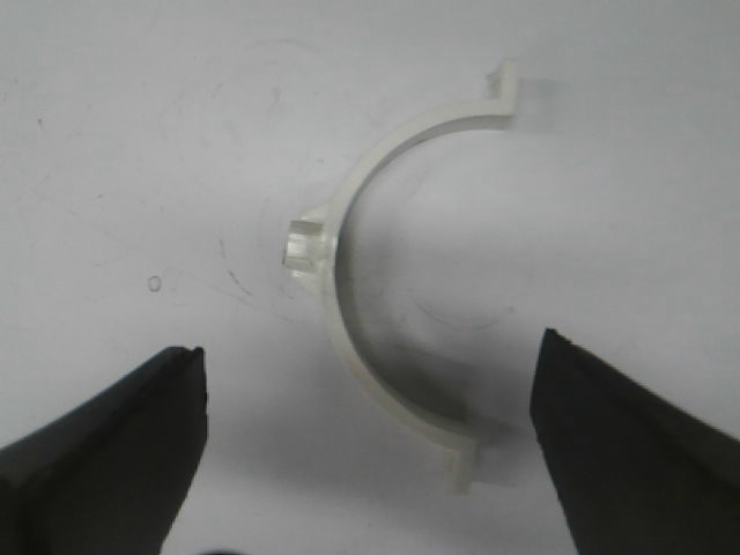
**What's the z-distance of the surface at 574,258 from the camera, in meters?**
0.211m

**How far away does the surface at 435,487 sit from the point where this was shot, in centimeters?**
20.6cm

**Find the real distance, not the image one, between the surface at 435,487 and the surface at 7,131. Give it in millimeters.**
205mm

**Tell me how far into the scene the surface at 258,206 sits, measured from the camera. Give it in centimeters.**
21.1cm

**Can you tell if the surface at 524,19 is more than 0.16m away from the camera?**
yes

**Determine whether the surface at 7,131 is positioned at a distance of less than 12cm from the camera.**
no

